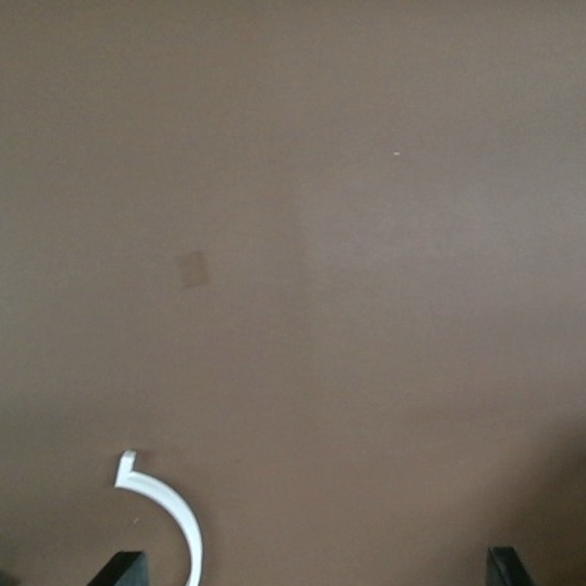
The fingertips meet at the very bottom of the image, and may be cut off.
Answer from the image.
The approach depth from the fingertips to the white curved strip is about 316 millimetres.
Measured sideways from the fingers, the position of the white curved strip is 183 millimetres to the left.
